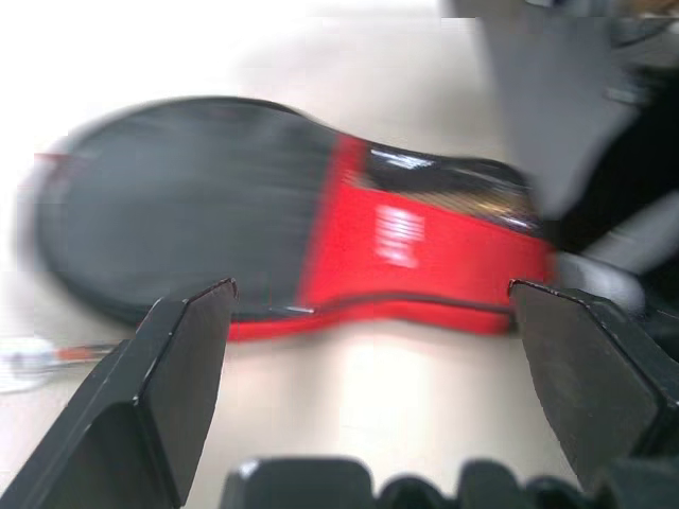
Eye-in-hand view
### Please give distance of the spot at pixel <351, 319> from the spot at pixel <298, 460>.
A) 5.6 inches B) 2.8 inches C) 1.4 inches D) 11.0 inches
A) 5.6 inches

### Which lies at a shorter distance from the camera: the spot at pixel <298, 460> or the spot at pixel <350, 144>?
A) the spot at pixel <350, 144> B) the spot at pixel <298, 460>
B) the spot at pixel <298, 460>

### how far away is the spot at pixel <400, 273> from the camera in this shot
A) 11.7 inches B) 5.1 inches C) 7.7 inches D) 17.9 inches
C) 7.7 inches

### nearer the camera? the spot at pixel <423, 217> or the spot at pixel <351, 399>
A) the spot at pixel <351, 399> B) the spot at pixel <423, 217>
A) the spot at pixel <351, 399>

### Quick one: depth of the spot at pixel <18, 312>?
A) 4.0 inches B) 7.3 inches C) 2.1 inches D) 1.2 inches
B) 7.3 inches

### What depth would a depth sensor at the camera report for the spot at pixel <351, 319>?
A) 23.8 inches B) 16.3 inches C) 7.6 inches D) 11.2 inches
C) 7.6 inches

